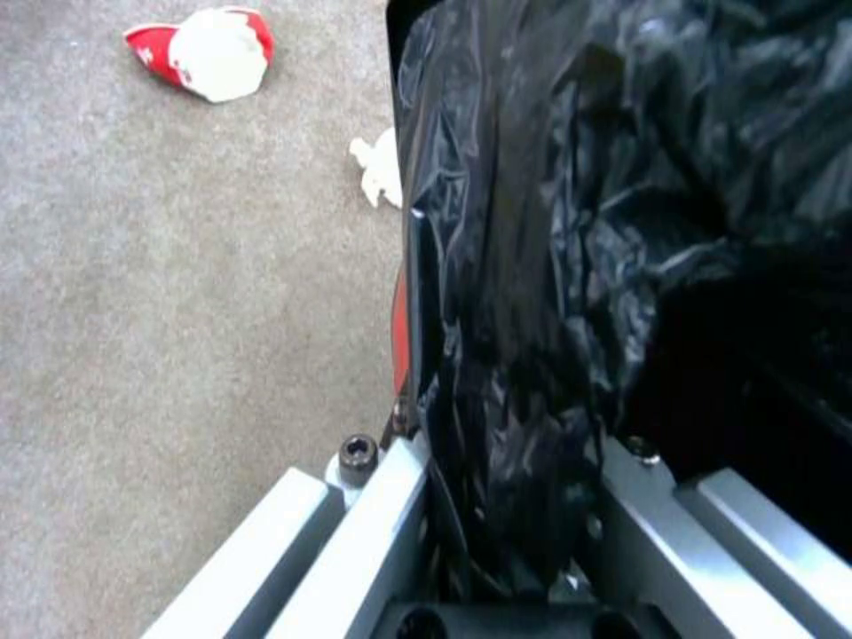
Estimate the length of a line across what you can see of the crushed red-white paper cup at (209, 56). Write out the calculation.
Actual size ≈ 14.3 cm
Edges: (151, 71), (272, 40)
Apparent size = √((272 − 151)² + (71 − 40)²) = 125 px
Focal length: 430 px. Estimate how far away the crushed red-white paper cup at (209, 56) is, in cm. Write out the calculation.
Distance = focal length × actual size ÷ apparent size = 430 × 14.3 ÷ 125 = 49.2 cm
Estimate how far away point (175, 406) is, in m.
0.372
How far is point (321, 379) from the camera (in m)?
0.418
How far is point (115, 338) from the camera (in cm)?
38.2
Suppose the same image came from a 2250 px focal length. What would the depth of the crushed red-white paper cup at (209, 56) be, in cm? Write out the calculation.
Distance = focal length × actual size ÷ apparent size = 2250 × 14.3 ÷ 125 = 257.4 cm
